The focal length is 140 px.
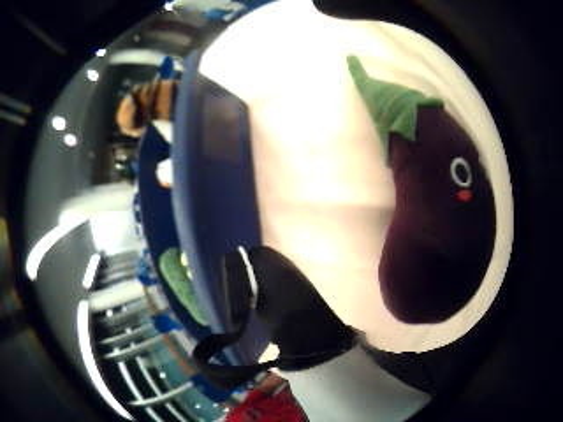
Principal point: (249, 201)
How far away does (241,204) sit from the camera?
5.75 inches

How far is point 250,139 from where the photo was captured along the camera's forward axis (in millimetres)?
172

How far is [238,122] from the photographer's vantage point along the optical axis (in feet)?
0.492

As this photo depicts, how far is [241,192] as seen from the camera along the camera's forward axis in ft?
0.485

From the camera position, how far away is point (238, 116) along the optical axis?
15.0 centimetres
